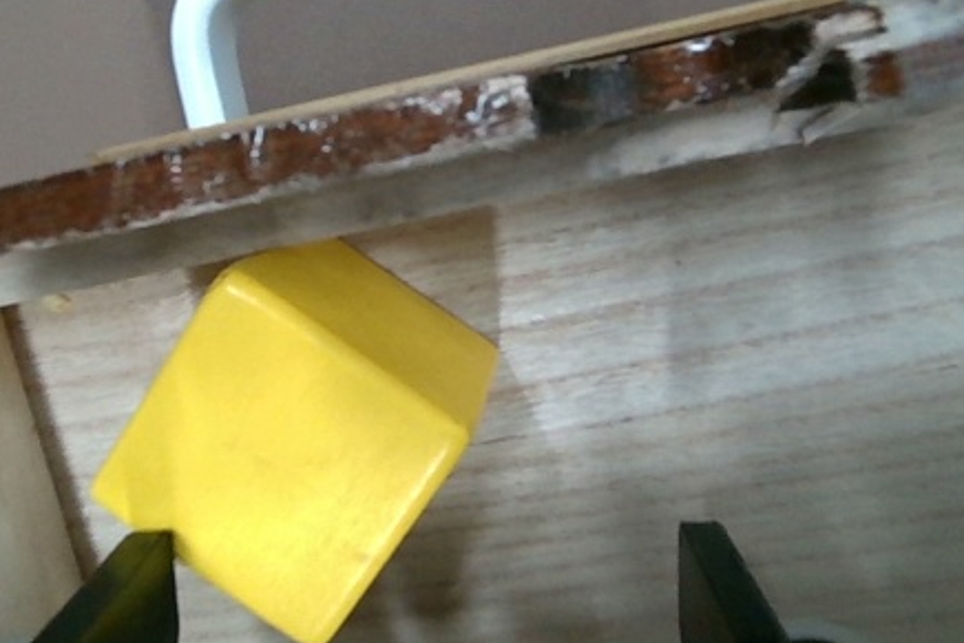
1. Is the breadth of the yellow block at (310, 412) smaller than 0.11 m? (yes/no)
yes
